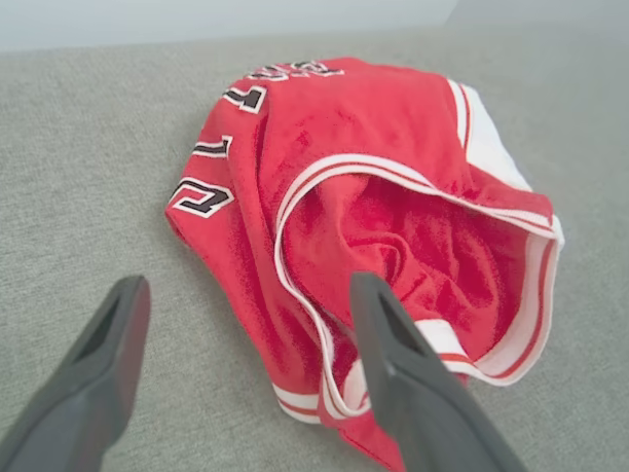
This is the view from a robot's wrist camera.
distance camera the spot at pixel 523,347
235 millimeters.

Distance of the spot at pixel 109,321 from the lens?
88 millimeters.

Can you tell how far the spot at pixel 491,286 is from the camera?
244 millimeters.

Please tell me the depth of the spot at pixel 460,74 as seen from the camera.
416 millimeters.

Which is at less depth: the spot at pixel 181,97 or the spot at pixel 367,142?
The spot at pixel 367,142.

